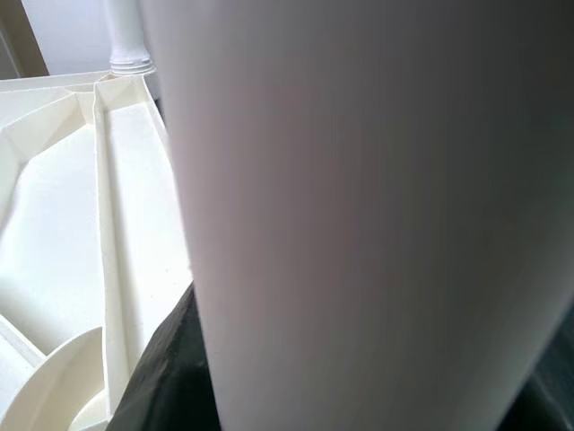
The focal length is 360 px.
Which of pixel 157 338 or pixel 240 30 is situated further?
pixel 157 338

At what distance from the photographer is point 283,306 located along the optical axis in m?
0.062

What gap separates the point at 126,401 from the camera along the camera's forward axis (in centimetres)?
6.3

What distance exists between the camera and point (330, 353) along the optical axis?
0.210ft

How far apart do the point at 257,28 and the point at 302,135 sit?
0.049 feet

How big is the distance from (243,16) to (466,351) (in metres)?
0.063

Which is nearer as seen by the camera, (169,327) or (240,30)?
(240,30)

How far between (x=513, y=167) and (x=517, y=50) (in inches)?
0.58

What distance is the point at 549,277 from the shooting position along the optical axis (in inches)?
2.37

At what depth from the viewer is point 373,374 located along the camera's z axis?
0.064 m

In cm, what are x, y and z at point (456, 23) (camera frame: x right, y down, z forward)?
(2.1, -2.3, 4.5)

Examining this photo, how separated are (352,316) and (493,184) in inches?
1.17

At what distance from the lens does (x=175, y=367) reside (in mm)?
62

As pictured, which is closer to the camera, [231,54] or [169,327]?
[231,54]

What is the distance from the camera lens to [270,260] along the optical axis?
0.197 feet

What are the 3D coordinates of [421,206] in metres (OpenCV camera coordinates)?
(0.020, -0.001, 0.052)

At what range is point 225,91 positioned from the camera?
0.166 ft

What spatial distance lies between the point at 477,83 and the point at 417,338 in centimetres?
4.1

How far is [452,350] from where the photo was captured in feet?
0.202

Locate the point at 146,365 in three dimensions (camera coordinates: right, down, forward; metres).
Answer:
(-0.026, 0.029, 0.066)

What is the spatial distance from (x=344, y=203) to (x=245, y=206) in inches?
0.59
